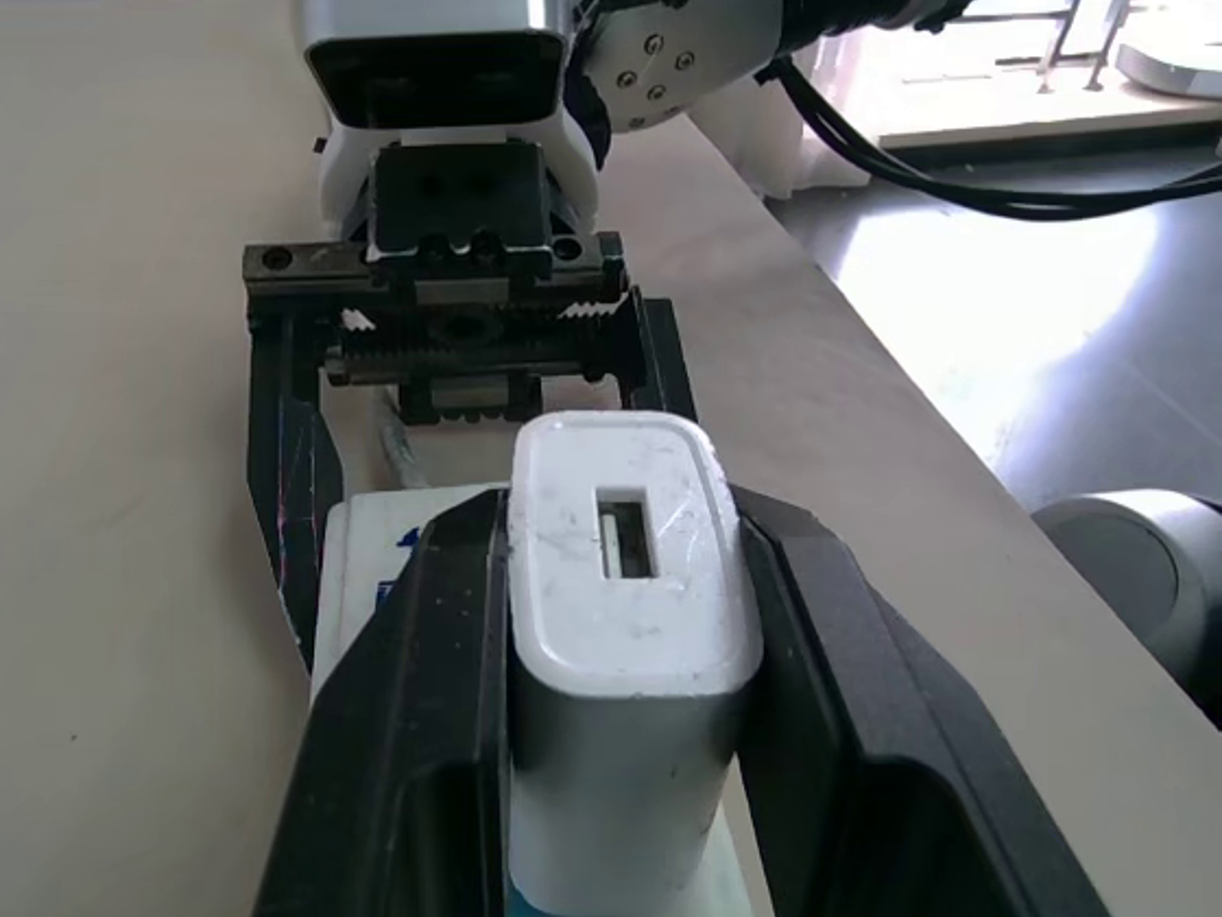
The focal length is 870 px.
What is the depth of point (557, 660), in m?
0.072
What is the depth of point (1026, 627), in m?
0.185
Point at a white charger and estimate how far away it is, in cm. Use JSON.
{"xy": [616, 682], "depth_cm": 7.1}
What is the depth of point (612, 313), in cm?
18.8
